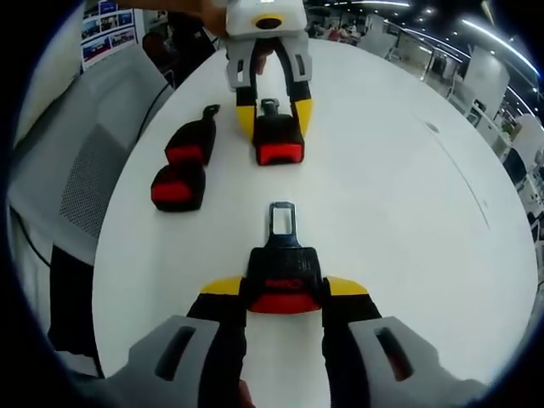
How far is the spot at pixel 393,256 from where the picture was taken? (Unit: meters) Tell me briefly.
Along the camera's viewing axis, the spot at pixel 393,256 is 0.141 m out.
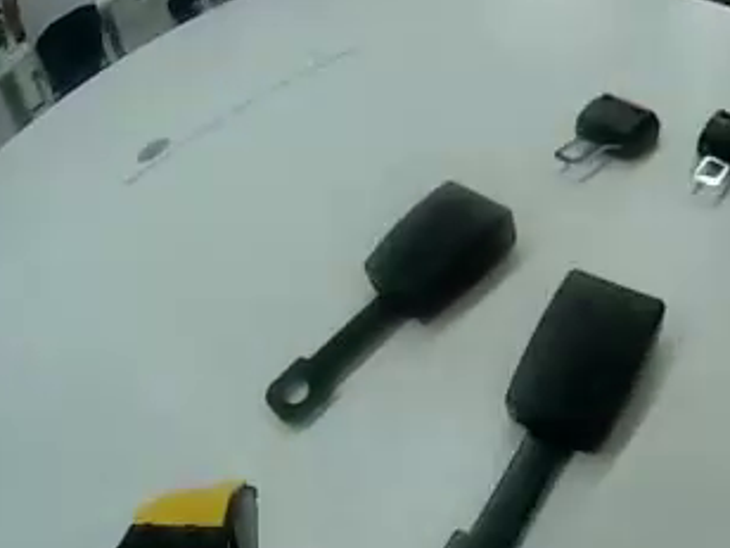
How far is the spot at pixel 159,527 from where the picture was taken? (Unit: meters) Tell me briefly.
Along the camera's viewing axis, the spot at pixel 159,527 is 0.083 m out.
